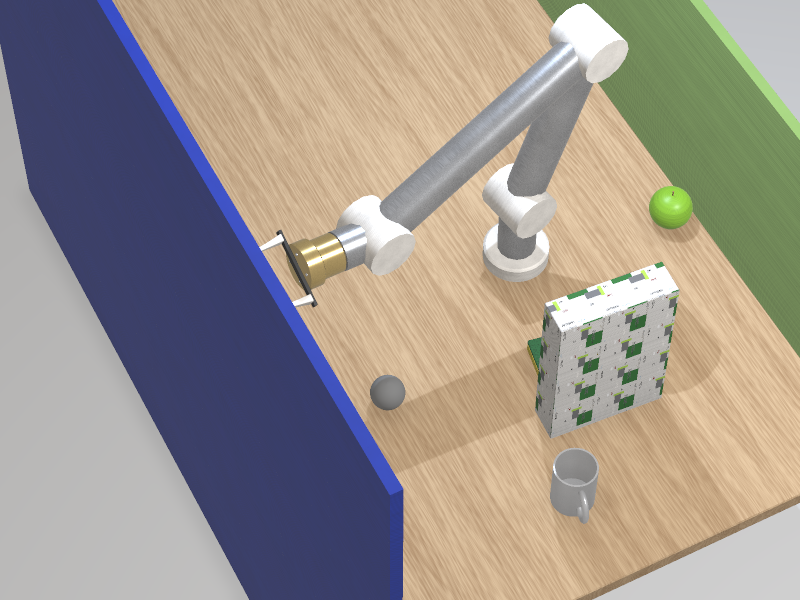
How far off is the ball at column 387, row 392 from whoever took this picture in m? Digits only.
Answer:
3.77
Camera-to-mug at column 574, row 483 range in m? Digits only.
Answer:
3.73
How far back from the lens is the box at column 605, row 349 in m? Digits only.
Answer:
3.63
How much distance separates the camera from pixel column 353, row 324 in m? Digits only.
Answer:
3.91
Would you say pixel column 440, row 262 is behind pixel column 51, row 294, depth-wise, from the camera's view?
Answer:
nope
